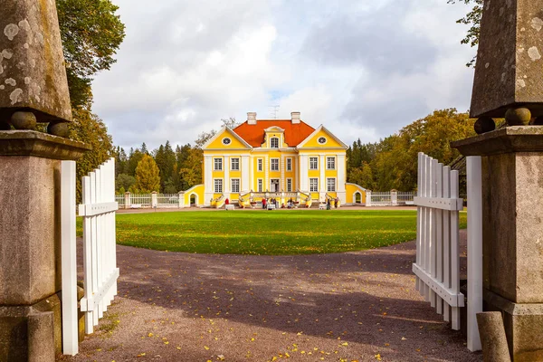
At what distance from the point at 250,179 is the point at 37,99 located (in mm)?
50833

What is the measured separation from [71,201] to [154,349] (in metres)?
1.58

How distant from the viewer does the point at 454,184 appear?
4.07m

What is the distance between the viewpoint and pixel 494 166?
12.1 ft

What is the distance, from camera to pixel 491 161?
3760 mm

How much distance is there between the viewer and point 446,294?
13.9ft

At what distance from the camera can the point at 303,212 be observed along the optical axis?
123ft

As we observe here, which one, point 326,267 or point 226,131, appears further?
point 226,131

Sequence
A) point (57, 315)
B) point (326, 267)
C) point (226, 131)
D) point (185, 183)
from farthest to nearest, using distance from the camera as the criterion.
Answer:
point (185, 183), point (226, 131), point (326, 267), point (57, 315)

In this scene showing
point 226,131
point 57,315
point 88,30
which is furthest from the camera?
point 226,131

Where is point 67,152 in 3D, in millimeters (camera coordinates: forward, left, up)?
(4102, 1940, 271)

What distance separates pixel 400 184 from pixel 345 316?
1907 inches

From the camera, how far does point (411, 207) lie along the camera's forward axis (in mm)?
46406

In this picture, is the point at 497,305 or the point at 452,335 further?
the point at 452,335

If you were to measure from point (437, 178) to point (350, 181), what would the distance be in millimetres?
76359

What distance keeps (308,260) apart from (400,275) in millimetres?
2425

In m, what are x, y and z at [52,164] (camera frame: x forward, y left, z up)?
(3.94, 2.01, 0.15)

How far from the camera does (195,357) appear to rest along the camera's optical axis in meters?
3.80

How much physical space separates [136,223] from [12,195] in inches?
856

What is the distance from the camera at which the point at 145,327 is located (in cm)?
473

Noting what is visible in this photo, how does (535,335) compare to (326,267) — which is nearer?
(535,335)

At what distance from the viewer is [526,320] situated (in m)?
3.31

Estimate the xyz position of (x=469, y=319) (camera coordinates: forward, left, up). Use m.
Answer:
(3.89, -1.79, -1.25)
